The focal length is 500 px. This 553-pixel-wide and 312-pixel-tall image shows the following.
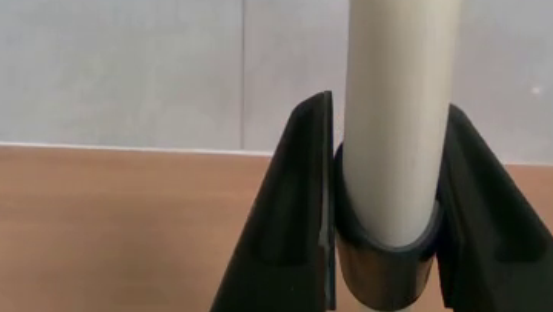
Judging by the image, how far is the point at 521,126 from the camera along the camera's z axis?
2.529ft

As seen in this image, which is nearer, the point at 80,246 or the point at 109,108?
the point at 80,246

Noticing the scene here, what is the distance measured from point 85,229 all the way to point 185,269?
131 mm

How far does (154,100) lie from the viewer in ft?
2.423

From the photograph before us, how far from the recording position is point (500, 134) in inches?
30.46

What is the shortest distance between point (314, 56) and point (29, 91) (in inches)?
15.62

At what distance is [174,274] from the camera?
22.46 inches

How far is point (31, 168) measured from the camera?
688 mm

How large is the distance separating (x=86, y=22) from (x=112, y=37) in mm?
35

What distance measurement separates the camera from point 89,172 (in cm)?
68.7

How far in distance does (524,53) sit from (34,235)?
682mm

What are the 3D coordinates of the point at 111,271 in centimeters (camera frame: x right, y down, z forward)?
(-17.6, 12.5, 57.1)

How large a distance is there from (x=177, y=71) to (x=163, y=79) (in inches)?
0.94

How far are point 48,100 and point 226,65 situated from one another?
0.257 meters

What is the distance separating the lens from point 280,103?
74.1cm

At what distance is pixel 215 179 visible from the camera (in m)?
0.695

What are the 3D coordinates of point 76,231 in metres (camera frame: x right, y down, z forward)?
(-0.228, 0.086, 0.610)

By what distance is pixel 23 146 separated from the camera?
0.719m

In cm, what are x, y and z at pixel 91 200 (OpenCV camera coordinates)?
(-22.5, 5.4, 64.9)
